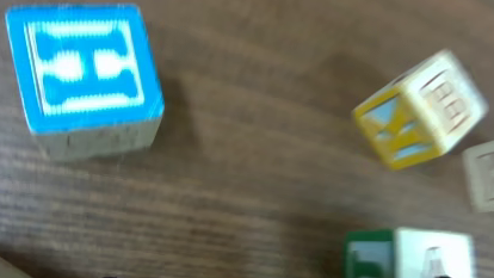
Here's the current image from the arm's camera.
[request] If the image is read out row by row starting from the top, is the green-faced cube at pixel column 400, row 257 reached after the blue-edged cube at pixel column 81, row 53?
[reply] yes
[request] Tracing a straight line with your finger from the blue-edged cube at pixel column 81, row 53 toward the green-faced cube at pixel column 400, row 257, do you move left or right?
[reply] right
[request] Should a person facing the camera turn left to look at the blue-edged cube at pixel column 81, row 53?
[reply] no
